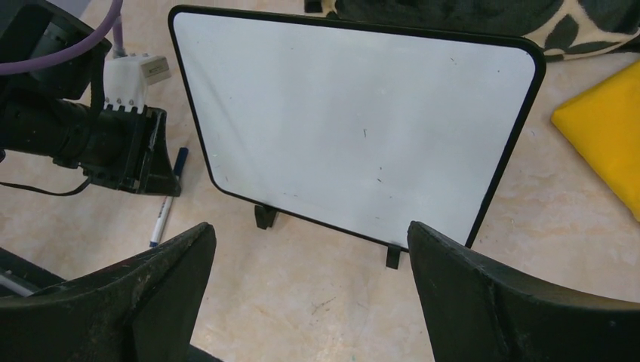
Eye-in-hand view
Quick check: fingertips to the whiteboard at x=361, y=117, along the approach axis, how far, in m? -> 0.130 metres
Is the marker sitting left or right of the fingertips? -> Left
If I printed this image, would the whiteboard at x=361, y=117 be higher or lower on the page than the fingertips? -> Higher
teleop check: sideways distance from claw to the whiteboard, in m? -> Right: 0.037 metres
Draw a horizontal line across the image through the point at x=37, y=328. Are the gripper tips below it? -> No
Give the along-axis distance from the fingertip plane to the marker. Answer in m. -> 0.250 metres
